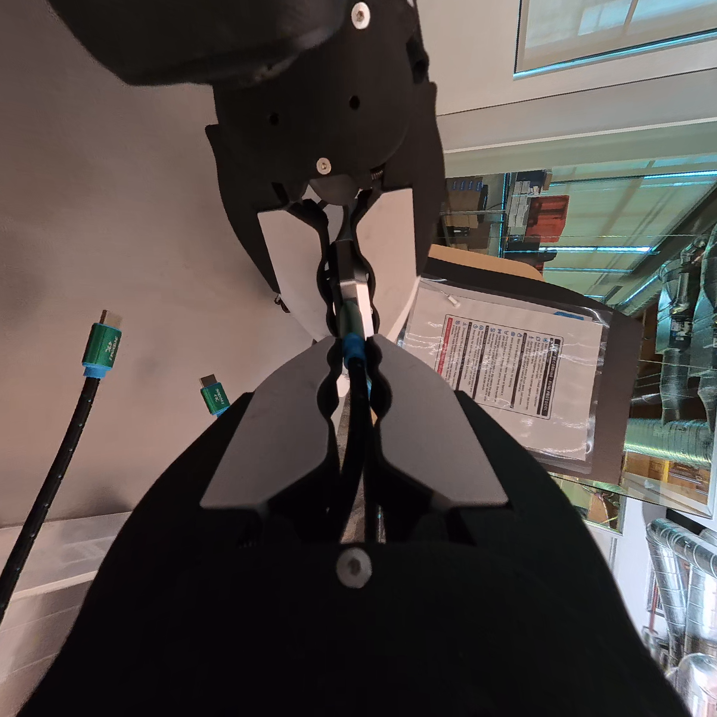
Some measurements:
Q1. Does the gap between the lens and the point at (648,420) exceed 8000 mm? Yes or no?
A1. no

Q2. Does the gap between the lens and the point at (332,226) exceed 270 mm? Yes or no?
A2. yes

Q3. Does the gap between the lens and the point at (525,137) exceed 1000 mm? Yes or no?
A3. yes

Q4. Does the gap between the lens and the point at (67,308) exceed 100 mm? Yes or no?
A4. yes

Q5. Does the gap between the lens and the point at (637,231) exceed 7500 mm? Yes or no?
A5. no

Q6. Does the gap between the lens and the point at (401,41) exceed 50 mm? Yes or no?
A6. yes

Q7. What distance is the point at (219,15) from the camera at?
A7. 40 mm

